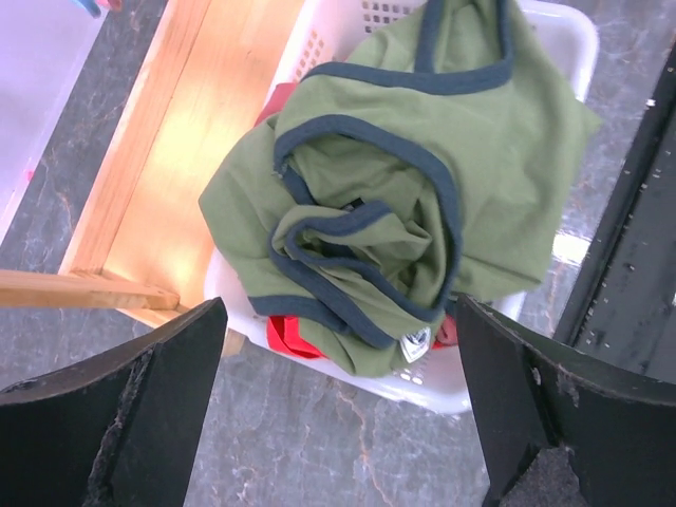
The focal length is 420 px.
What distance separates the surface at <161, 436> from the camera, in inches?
3.8 in
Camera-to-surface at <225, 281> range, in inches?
14.9 in
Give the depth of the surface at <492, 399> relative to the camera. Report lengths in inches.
4.4 in
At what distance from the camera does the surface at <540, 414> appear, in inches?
3.3 in
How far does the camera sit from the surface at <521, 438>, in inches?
3.7 in
